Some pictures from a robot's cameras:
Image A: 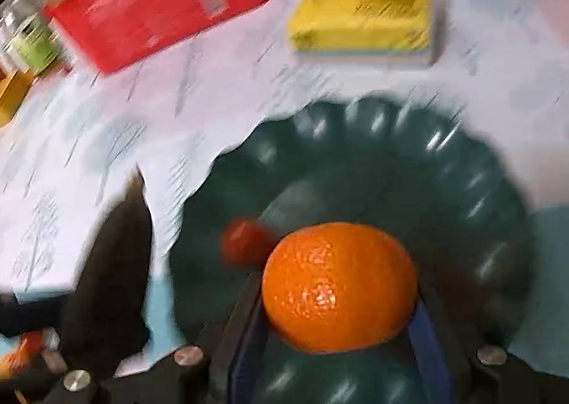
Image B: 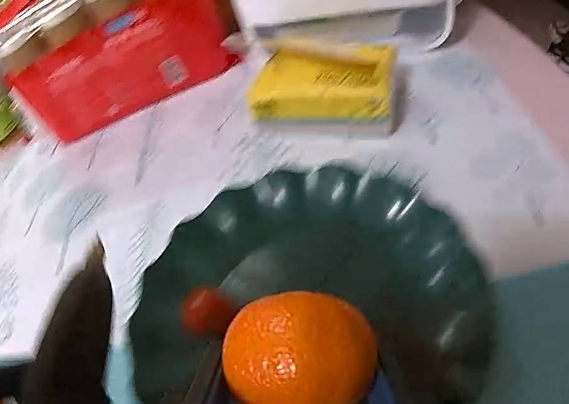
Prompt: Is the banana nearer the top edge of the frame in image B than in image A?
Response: no

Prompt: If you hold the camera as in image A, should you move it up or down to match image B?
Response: up

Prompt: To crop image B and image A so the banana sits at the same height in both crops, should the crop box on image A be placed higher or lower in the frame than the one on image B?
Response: higher

